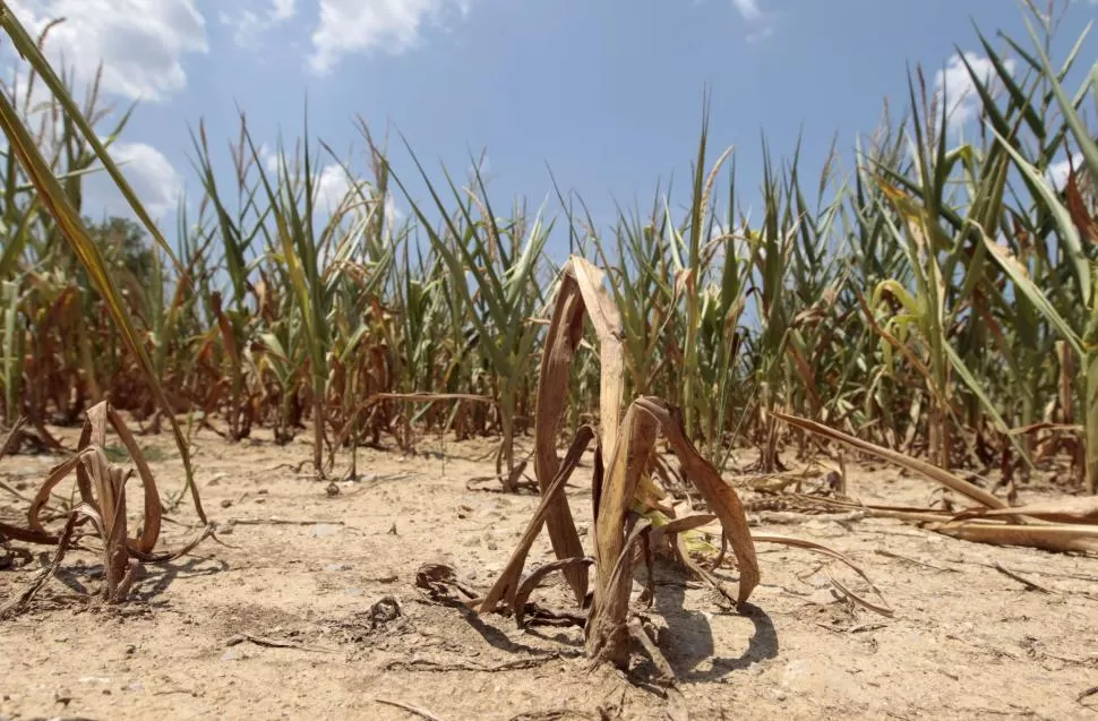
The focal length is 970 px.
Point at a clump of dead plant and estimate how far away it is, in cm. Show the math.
Position in the image: (616, 494)
Edge pixels: (575, 256), (670, 687)
Span in the image = √((670 - 575)² + (687 - 256)²) = 441 px
Actual span ≈ 38.7 cm
Depth = focal length · actual span / span in the image = 970 · 38.7 / 441 = 85.1 cm
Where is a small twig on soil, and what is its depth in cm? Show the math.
Position in the image: (471, 667)
Edge pixels: (385, 667), (559, 655)
Span in the image = √((559 - 385)² + (667 - 655)²) = 174 px
Actual span ≈ 15.6 cm
Depth = focal length · actual span / span in the image = 970 · 15.6 / 174 = 87.0 cm
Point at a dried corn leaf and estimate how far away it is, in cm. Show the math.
Position in the image: (550, 423)
Edge pixels: (567, 267), (577, 600)
Span in the image = √((577 - 567)² + (600 - 267)²) = 333 px
Actual span ≈ 30.7 cm
Depth = focal length · actual span / span in the image = 970 · 30.7 / 333 = 89.4 cm
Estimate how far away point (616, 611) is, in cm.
81.6
